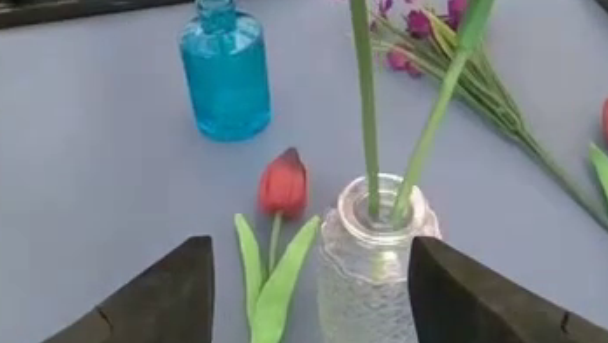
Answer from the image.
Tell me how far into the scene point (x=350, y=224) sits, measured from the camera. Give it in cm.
Somewhere near 22.7 cm.
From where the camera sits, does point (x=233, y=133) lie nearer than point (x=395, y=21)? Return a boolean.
True
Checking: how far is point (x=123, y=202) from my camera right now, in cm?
Looks like 40.7 cm.
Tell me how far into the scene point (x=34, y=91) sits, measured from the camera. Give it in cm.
Somewhere near 50.5 cm.
